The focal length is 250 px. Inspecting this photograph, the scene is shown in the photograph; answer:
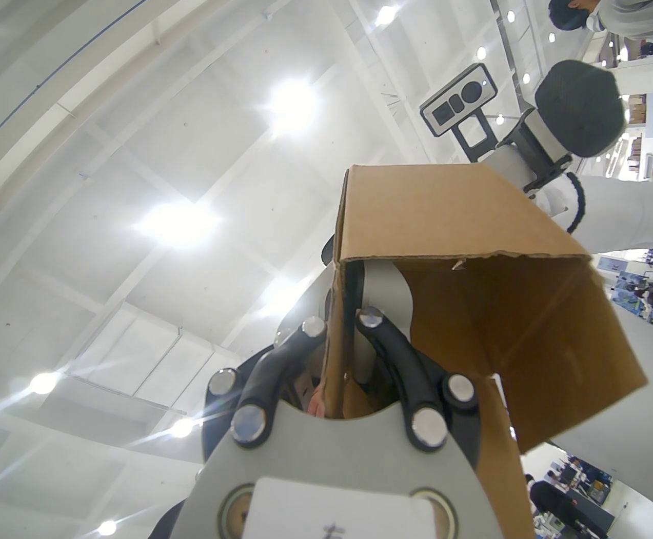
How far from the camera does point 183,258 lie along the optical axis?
441.7 cm

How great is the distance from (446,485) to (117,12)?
15.054 ft

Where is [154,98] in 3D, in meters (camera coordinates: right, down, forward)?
(-2.374, -2.373, 3.203)

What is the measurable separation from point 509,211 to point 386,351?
0.270ft

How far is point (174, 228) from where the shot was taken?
4103mm

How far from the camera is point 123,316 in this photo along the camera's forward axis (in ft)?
15.511

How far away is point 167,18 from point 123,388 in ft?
21.285

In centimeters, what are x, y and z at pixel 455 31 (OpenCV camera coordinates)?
(213.9, -393.1, 358.9)

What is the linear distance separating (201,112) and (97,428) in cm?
616.7

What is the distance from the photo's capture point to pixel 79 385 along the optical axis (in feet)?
14.658

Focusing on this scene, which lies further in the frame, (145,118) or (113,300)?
(113,300)

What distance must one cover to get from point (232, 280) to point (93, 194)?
2.446 meters

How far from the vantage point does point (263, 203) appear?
4192 mm

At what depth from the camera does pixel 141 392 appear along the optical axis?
17.274 ft

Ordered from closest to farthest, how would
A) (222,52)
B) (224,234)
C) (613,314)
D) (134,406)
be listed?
(613,314) < (222,52) < (224,234) < (134,406)

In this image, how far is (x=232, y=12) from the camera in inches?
118.52

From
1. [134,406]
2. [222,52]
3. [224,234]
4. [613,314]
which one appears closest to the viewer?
[613,314]

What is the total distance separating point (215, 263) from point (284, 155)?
7.584ft

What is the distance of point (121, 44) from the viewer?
2.497 m

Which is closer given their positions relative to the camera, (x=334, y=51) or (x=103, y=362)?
(x=334, y=51)

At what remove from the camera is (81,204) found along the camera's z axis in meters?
3.313

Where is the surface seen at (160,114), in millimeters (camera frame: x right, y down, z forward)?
(-2325, -2185, 3299)
